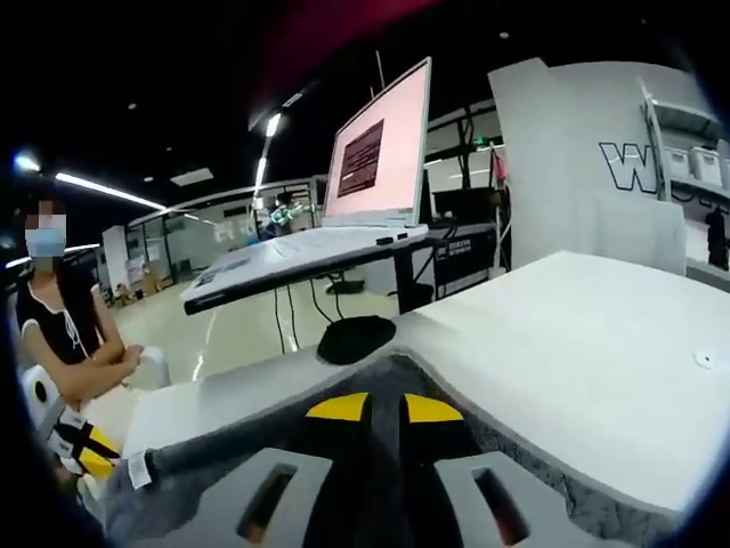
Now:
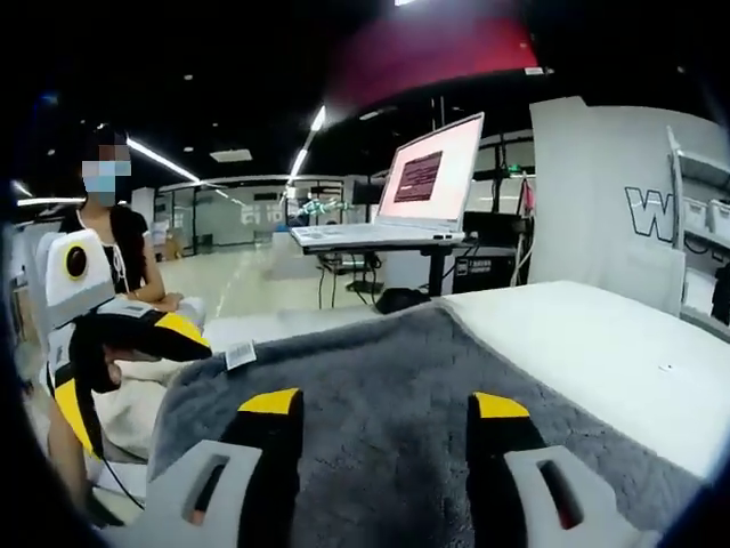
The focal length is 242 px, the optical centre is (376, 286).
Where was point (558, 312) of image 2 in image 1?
[558, 303]
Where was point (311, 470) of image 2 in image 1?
out of view
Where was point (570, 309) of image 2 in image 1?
[572, 296]
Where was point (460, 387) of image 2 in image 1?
hidden
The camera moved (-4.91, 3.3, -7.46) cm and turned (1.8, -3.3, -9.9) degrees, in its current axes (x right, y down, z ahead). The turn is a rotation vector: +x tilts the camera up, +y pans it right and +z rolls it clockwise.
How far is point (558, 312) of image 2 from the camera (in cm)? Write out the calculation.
Same point in image 1: (558, 303)
Lens distortion: too large to triangulate
Estimated depth ~ 32.8 cm
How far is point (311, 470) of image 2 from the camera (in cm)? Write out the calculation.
Same point in image 1: out of view, so can't triangulate
Estimated depth ~ 11.0 cm
